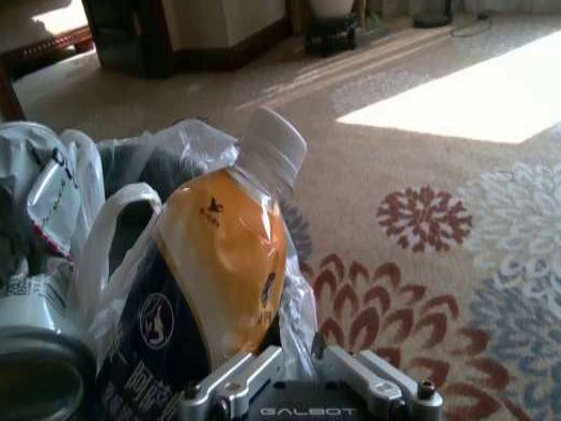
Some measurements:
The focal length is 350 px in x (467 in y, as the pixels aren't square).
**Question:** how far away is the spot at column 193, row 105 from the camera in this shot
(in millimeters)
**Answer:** 1619 millimeters

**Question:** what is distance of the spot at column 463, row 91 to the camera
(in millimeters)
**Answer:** 1266 millimeters

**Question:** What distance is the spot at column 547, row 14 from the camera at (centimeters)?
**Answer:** 176.8 centimeters

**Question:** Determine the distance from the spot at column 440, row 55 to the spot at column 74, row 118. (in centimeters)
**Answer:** 179.4 centimeters

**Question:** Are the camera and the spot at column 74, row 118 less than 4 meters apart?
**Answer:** yes

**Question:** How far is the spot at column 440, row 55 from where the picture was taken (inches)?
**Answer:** 62.3 inches

